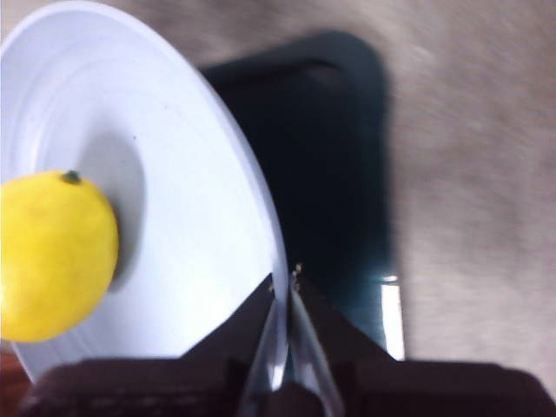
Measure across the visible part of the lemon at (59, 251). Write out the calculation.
Physical span ≈ 7.4 cm
Opposite edges: (59, 171), (59, 333)
Span in the image = 333 − 171 = 162 px
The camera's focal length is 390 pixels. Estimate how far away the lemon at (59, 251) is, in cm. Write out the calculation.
Depth = focal length × physical span ÷ span in the image = 390 × 7.4 ÷ 162 = 17.8 cm
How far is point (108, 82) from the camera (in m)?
0.165
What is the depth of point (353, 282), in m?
0.158
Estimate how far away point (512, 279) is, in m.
0.135
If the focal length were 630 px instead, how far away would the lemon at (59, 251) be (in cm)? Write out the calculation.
Depth = focal length × physical span ÷ span in the image = 630 × 7.4 ÷ 162 = 28.8 cm
